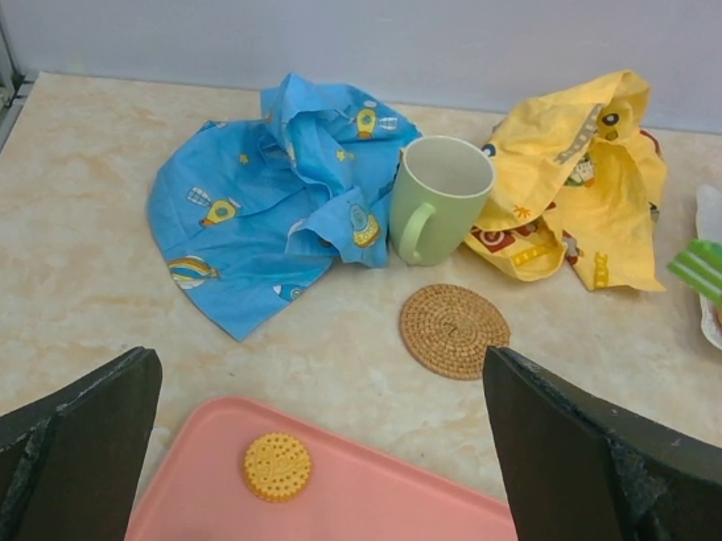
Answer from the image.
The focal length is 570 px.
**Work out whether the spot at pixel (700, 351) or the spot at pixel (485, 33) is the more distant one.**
spot at pixel (485, 33)

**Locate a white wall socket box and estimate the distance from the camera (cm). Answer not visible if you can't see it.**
not visible

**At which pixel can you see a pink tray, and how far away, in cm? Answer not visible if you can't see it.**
(371, 525), 38.6 cm

